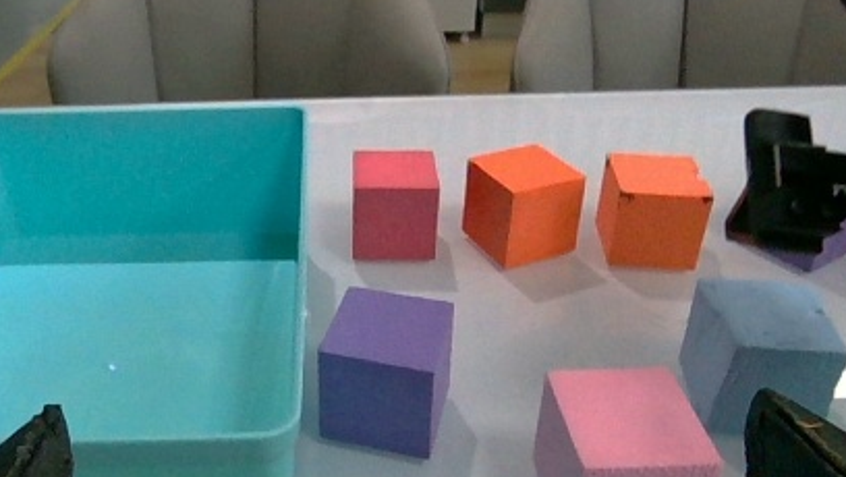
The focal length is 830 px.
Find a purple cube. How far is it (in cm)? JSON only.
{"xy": [386, 347], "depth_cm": 40.4}
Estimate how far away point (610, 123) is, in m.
0.81
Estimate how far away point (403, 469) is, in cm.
42.1
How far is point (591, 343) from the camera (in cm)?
50.9
